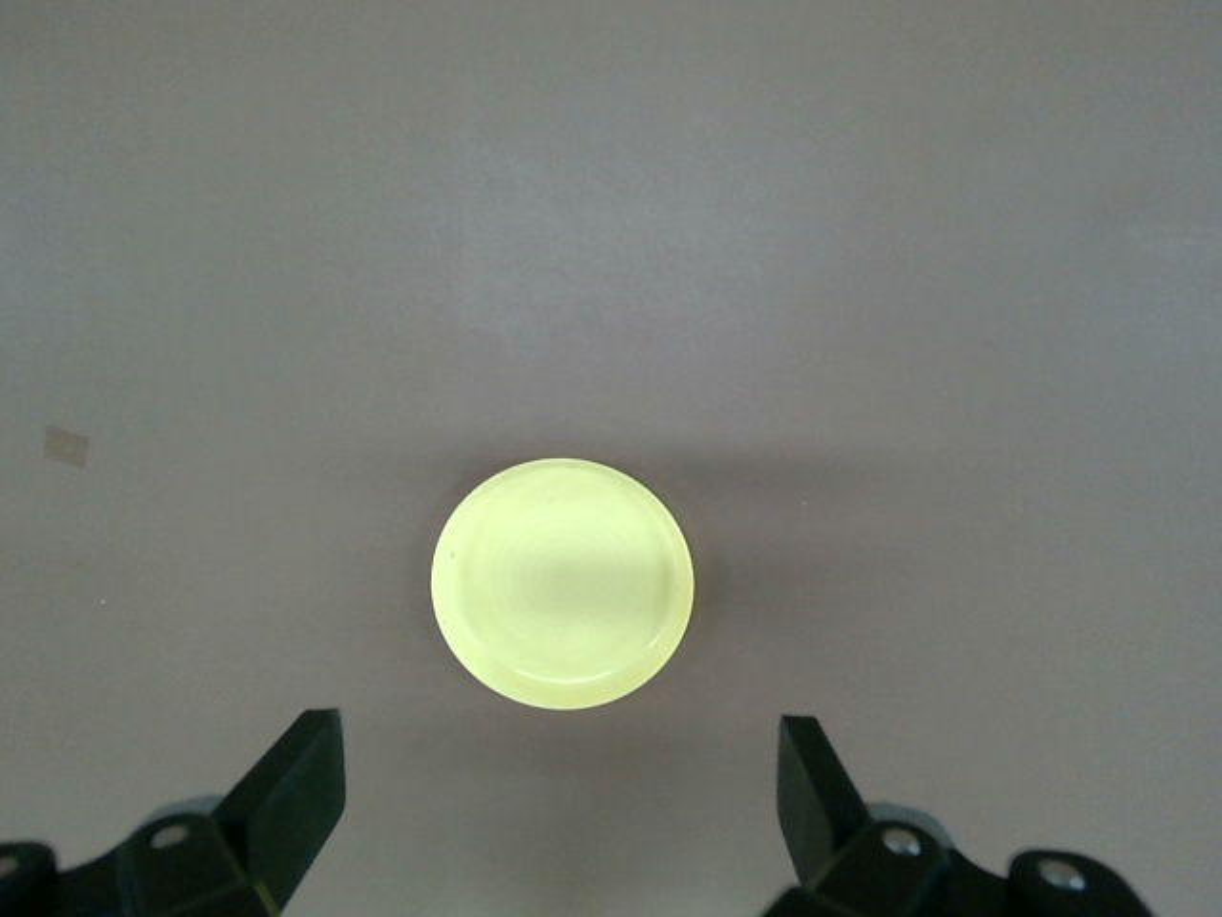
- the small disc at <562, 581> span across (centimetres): 18.5
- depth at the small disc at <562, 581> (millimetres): 535
